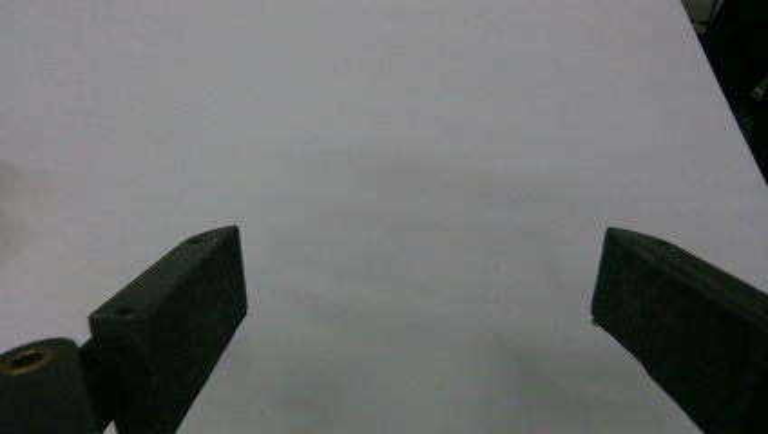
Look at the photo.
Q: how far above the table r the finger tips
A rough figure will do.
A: 20mm
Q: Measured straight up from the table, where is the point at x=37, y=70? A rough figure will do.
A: 0mm
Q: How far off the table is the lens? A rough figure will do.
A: 115mm
